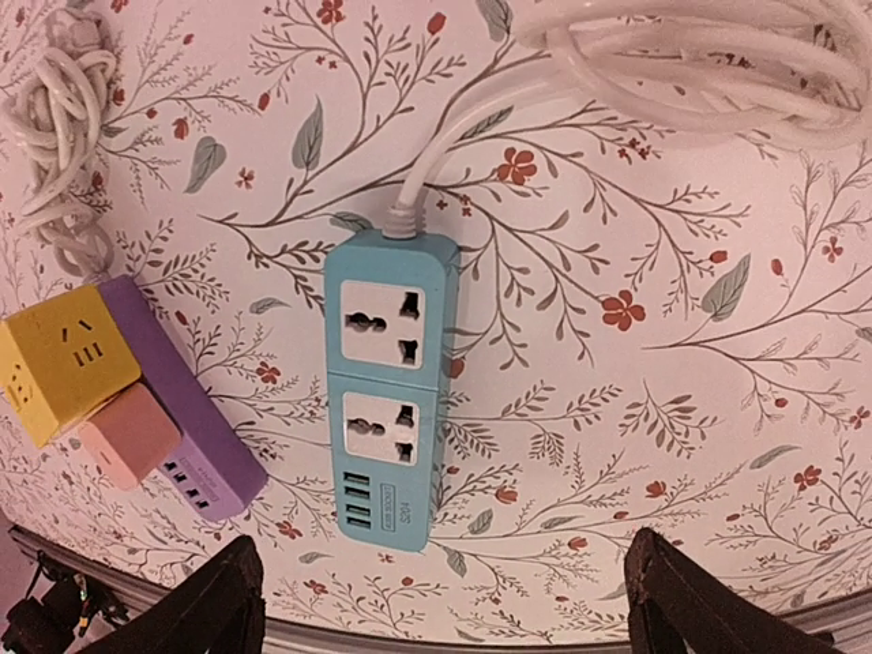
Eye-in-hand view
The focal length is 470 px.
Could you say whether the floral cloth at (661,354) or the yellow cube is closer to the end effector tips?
the floral cloth
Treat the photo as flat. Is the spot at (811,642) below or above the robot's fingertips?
below
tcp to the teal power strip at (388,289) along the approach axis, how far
102mm
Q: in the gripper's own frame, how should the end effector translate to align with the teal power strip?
left: 19mm, up: 26mm
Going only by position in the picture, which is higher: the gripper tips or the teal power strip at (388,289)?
the teal power strip at (388,289)
